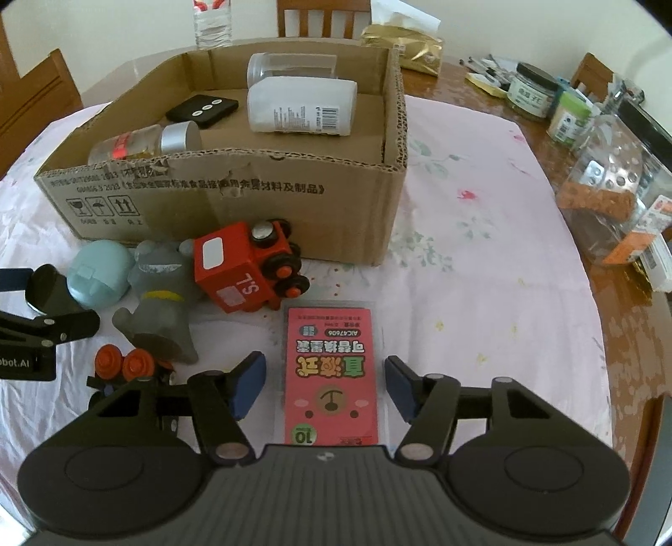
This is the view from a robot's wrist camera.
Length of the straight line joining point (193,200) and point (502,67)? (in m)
1.203 m
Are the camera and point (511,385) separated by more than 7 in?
no
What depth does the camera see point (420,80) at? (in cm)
37.2 cm
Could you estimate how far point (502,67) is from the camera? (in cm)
78.0 cm
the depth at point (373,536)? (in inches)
1.4 in
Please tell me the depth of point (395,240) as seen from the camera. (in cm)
20.6 cm
